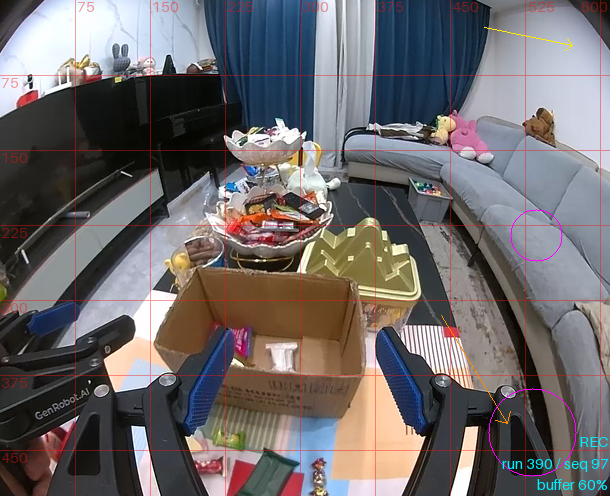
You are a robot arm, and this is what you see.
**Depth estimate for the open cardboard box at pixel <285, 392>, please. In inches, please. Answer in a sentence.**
From the lens, the open cardboard box at pixel <285, 392> is about 9.4 in away.

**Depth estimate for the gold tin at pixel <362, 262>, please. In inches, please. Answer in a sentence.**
The distance between the lens and the gold tin at pixel <362, 262> is 14.6 in.

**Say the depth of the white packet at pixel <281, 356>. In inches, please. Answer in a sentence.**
The camera depth at the white packet at pixel <281, 356> is 14.2 in.

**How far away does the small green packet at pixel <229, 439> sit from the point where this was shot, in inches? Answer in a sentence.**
Along the camera's viewing axis, the small green packet at pixel <229, 439> is 10.0 in out.

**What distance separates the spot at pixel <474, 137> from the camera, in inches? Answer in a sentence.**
The spot at pixel <474, 137> has a depth from the camera of 66.2 in.

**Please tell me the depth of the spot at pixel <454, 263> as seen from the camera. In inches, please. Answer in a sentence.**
Seen from the camera, the spot at pixel <454, 263> lies at a depth of 48.3 in.

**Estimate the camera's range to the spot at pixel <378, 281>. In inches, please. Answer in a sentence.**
Measured from the camera, the spot at pixel <378, 281> is 14.7 in away.

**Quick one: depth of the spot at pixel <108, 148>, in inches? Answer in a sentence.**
In this image, the depth of the spot at pixel <108, 148> is roughly 47.5 in.

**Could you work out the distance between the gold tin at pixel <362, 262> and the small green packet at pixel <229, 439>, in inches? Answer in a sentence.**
A straight line from the gold tin at pixel <362, 262> to the small green packet at pixel <229, 439> would be 12.9 in long.

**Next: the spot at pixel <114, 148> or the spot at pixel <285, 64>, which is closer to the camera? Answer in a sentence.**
Of the spot at pixel <114, 148> and the spot at pixel <285, 64>, nearest the camera position is the spot at pixel <114, 148>.

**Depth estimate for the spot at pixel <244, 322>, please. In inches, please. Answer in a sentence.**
The image puts the spot at pixel <244, 322> at a depth of 15.7 in.

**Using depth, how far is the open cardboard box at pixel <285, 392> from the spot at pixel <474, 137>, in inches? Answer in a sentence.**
Going straight from the open cardboard box at pixel <285, 392> to the spot at pixel <474, 137> covers 95.2 in.

